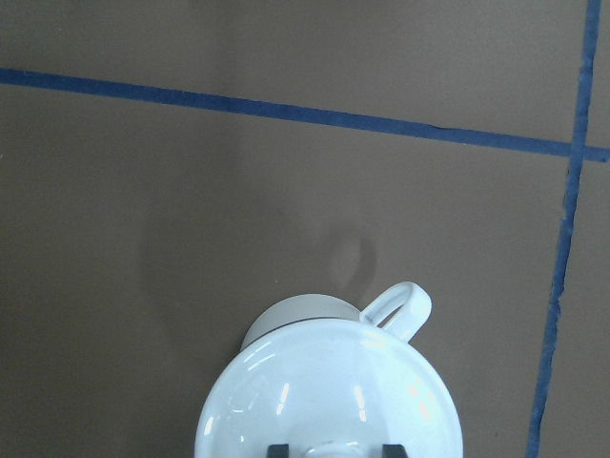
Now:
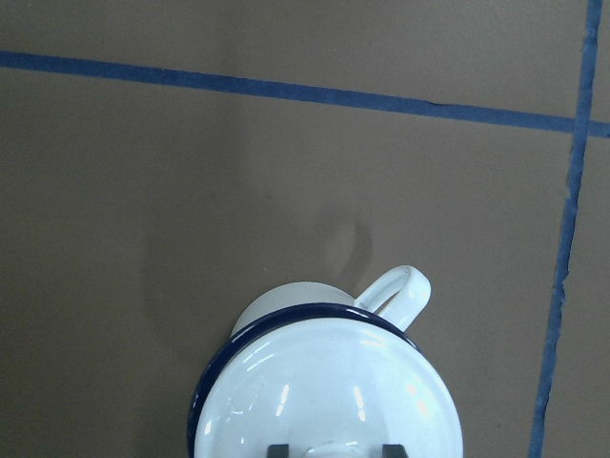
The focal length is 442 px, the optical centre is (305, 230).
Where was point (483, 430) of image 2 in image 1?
[481, 439]
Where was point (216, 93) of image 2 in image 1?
[233, 114]
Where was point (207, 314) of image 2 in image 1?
[219, 323]
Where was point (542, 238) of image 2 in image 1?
[539, 256]
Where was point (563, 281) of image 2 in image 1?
[559, 298]
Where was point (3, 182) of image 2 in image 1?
[30, 195]
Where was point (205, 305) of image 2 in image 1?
[218, 315]
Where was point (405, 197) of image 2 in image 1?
[409, 216]
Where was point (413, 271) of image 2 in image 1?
[414, 287]
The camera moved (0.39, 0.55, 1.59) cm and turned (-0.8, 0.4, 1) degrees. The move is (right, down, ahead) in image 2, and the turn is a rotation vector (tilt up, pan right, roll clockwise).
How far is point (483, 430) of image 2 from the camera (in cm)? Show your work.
Match in image 1: (481, 439)
Lens distortion: small
With the camera's turn undone = (481, 439) rotated by (0.8, -0.4, -1) degrees = (480, 428)
Shift in x = 480 − 483 = -3 px, too small to triangulate
Depth ≈ 29.6 cm
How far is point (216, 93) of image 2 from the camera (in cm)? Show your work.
Match in image 1: (233, 114)
Lens distortion: small
With the camera's turn undone = (233, 114) rotated by (0.8, -0.4, -1) degrees = (227, 109)
Shift in y = 109 − 93 = 16 px
Pixels from centre = 109 − 230 = -121 px
Depth = (focal length × move down − pixels from centre × move ahead) ÷ shift = (442 × 0.55 − (-121) × 1.59) ÷ 16 = (243.1 − (-192.39)) ÷ 16 = 435.49 ÷ 16 = 27.2 cm
